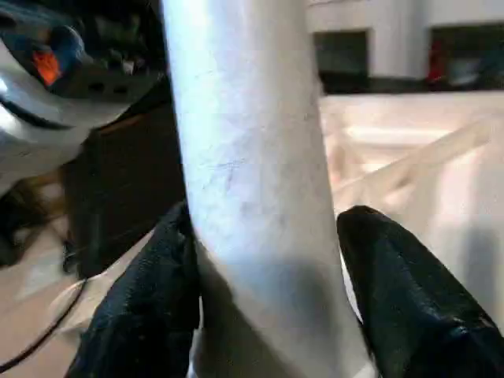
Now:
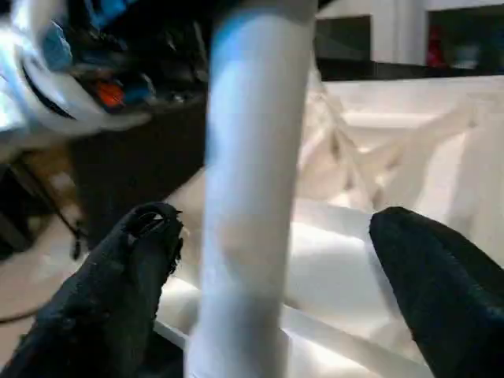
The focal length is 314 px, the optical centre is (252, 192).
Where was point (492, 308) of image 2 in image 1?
on the gripper
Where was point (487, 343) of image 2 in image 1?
on the gripper
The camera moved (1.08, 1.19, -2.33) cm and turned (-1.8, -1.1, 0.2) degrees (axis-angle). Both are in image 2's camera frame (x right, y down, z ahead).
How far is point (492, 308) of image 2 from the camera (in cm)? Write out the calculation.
Same point in image 1: it moves with the camera, so can't triangulate
Estimated depth ≈ 5.8 cm
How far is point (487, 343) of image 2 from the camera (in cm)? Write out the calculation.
Same point in image 1: it moves with the camera, so can't triangulate
Estimated depth ≈ 5.8 cm
